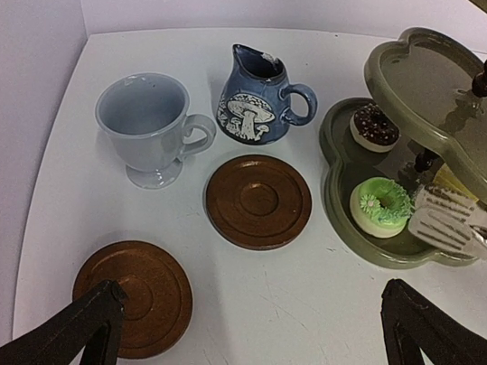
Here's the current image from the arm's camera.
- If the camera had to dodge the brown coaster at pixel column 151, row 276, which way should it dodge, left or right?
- Right
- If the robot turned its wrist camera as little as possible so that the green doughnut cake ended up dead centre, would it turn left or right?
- Right
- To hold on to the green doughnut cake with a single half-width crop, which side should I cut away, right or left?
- Left
